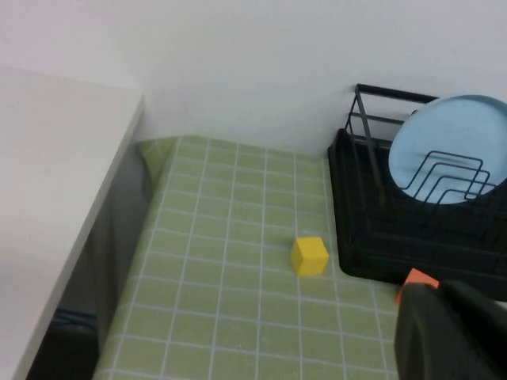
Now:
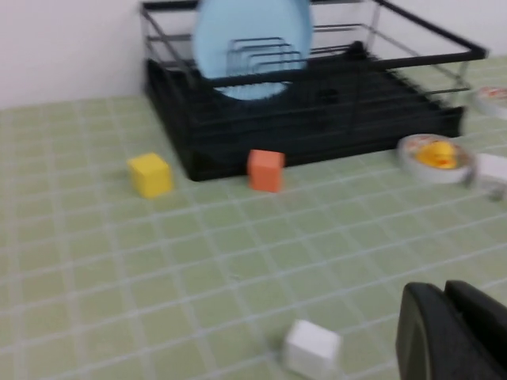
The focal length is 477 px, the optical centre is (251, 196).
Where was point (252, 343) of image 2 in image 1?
out of view
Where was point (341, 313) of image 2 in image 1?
out of view
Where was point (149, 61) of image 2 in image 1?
[341, 130]
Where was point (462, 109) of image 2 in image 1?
out of view
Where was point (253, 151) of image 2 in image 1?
[413, 270]
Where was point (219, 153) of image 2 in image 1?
[378, 258]
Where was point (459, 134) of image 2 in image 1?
out of view
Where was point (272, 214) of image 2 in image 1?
hidden
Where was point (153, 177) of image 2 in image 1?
[311, 261]
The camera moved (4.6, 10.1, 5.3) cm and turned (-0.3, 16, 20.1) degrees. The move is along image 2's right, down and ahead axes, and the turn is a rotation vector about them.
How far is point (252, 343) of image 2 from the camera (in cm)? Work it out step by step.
Same point in image 1: out of view, so can't triangulate
Depth by eye: about 41.4 cm
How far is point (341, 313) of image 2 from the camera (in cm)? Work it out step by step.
Same point in image 1: out of view, so can't triangulate
Depth by eye: about 44.2 cm
